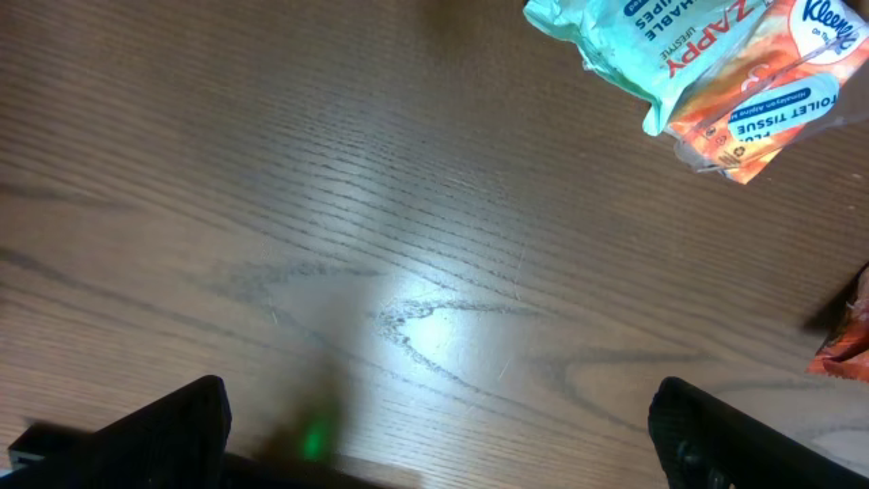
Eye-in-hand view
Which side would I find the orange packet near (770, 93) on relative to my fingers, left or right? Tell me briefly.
Right, judging by the image.

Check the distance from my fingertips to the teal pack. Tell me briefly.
Estimated at 16.1 cm.

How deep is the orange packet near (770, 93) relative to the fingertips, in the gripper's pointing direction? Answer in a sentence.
That'd be 12.4 cm.

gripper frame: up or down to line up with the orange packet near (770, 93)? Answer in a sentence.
You'd move up.

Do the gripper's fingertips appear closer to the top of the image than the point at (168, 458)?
Yes.

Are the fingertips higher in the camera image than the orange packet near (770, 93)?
No.

